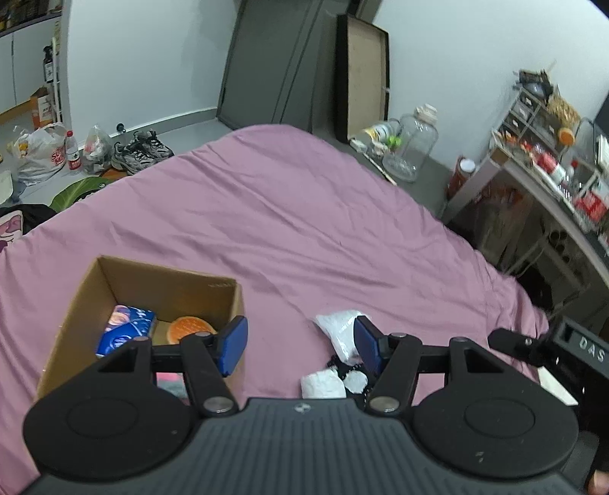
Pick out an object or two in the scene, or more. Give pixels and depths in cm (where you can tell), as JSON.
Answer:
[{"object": "pink bedsheet", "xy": [274, 213], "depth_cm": 46.0}, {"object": "glass jar", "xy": [413, 149]}, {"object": "leaning framed board", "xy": [365, 80], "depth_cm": 81.7}, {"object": "cluttered desk", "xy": [548, 168]}, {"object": "brown cardboard box", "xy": [213, 289], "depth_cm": 25.8}, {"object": "blue packet", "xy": [128, 329], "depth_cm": 25.3}]

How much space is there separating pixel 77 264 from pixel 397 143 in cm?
80.4

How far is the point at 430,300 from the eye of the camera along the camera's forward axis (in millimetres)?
423

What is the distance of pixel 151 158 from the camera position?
1066mm

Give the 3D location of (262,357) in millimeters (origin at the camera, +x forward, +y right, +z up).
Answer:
(300, -44, -114)

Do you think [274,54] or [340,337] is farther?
[274,54]

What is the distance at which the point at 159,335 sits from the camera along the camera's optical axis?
28.3cm

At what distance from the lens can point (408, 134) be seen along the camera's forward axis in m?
0.696

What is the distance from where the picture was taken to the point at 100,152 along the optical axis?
940mm

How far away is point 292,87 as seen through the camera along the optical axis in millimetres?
1206

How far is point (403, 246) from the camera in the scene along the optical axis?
1.655 ft

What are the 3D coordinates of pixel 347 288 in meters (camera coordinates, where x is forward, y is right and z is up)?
(0.397, 0.066, -0.048)

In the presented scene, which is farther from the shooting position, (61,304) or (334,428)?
(61,304)

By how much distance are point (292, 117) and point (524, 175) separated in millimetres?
1112

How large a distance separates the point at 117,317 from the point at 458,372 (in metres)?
0.316

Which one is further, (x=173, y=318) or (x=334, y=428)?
(x=173, y=318)

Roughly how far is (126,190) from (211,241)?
0.196 metres

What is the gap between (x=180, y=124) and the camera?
54.96 inches
